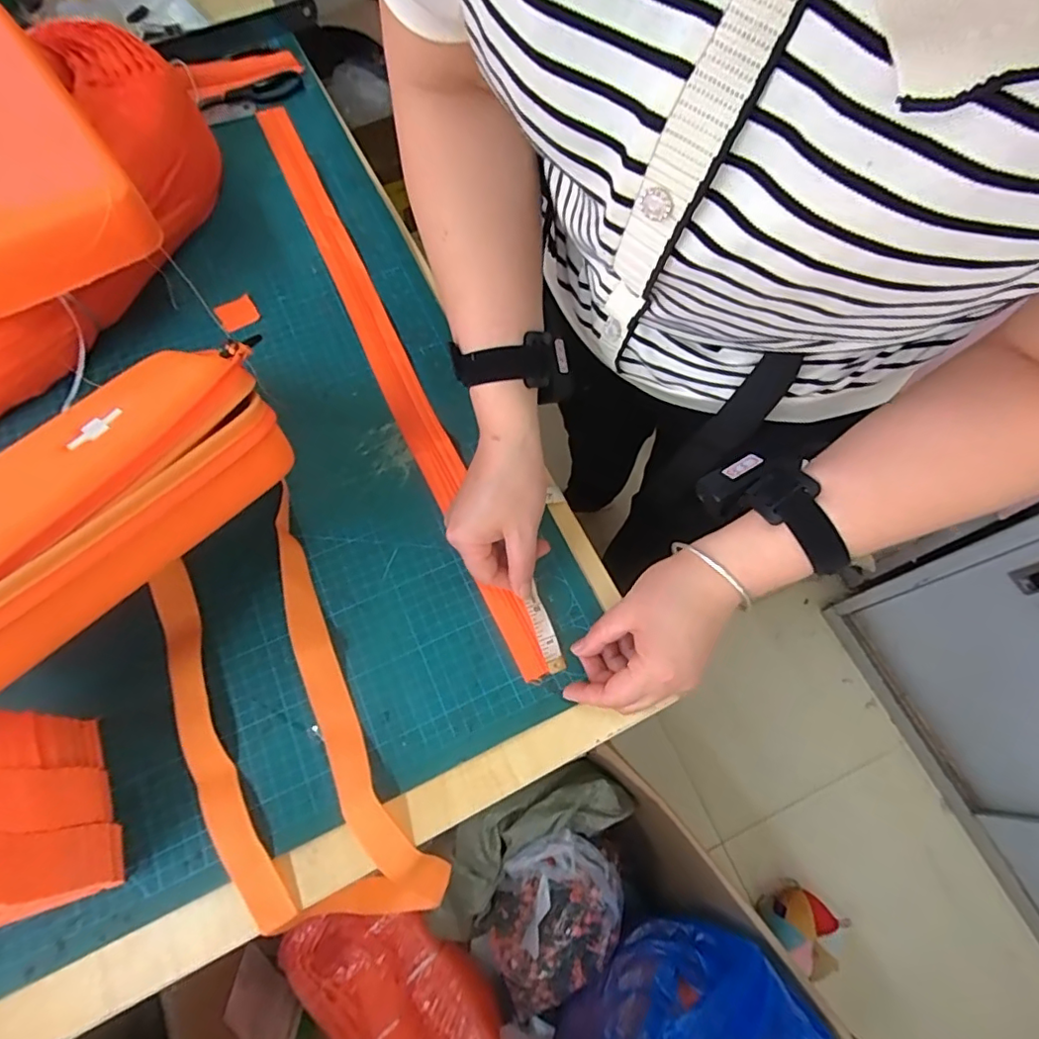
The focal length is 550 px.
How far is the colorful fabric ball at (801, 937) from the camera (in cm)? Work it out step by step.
Opposite edges: (772, 888), (838, 969)
True size ~ 17.5 cm
Apparent size = sqrt((838 - 772)**2 + (969 - 888)**2) = 104 px
Distance = focal length * true size / apparent size = 550 * 17.5 / 104 = 92.5 cm
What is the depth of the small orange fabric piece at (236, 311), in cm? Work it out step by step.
Opposite edges: (218, 322), (256, 305)
True size ~ 3.8 cm
Apparent size = sqrt((256 - 218)**2 + (322 - 305)**2) = 42 px
Distance = focal length * true size / apparent size = 550 * 3.8 / 42 = 49.8 cm
